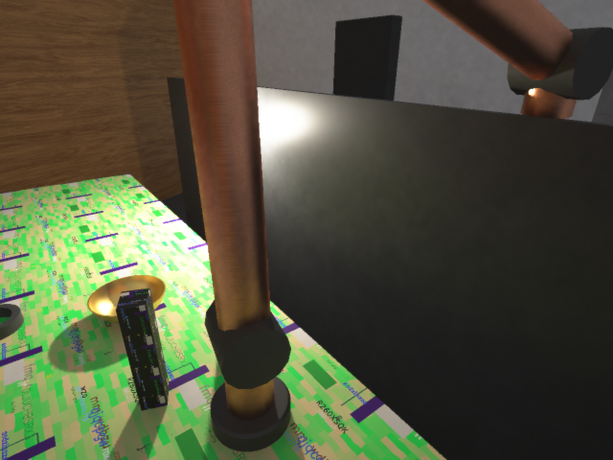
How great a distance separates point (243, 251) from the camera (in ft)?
1.32

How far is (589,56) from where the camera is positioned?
47.9cm

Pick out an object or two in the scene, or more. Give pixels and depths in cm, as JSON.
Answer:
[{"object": "box", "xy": [144, 347], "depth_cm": 51.9}]

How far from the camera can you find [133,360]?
1.718 ft

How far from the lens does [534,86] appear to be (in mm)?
536

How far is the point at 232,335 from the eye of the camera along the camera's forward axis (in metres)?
0.44

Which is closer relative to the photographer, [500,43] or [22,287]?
[500,43]

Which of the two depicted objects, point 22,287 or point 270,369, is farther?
point 22,287

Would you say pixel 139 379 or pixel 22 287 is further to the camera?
pixel 22 287

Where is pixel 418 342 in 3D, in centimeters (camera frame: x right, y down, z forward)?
(25.3, 25.5, 82.7)

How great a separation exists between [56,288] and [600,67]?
1117mm

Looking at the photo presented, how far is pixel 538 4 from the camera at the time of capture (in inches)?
17.46

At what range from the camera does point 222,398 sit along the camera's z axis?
0.55 m

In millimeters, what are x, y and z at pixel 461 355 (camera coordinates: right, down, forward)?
(313, 253, 738)

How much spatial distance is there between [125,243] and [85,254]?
0.11 meters

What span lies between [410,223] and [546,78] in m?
0.34

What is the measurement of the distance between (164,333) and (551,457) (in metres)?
0.74

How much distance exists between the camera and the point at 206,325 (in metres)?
0.51
